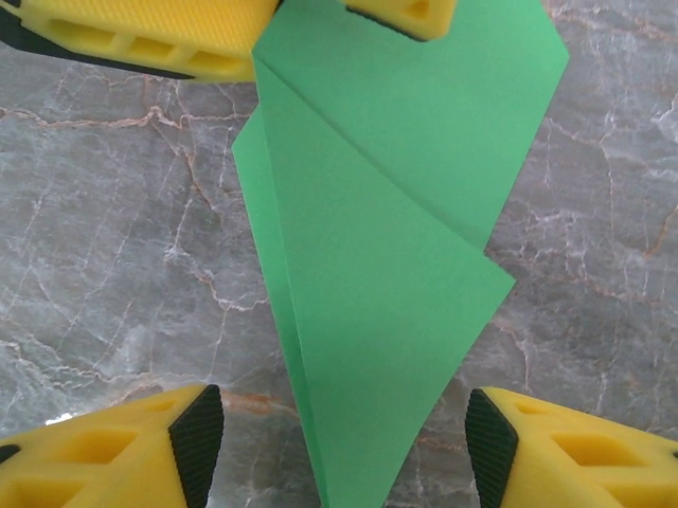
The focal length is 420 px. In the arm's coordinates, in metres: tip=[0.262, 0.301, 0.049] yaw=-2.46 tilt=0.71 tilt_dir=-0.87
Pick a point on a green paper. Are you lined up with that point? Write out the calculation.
Green paper: at (394, 298)
Where the gripper would land if it went straight down: (346, 398)
Error right in the image ≈ 0.014 m
Error up in the image ≈ 0.026 m
Image right, in the arm's axes = (cos(yaw), sin(yaw)) = (cos(-2.46), sin(-2.46)) = (-0.777, -0.630)
Image up, in the arm's axes = (-sin(yaw), cos(yaw)) = (0.630, -0.777)
Move = error right * image right + error up * image up = 0.014 * (-0.777, -0.630) + 0.026 * (0.630, -0.777) = (0.006, -0.029) m
New position = tip + move = (0.262, 0.301) + (0.006, -0.029) = (0.268, 0.272) m
Distance to move = sqrt(0.006^2 + (-0.029)^2) = 0.030 m
Lined up (within 0.02 m)? 0.030 >= 0.02, so no
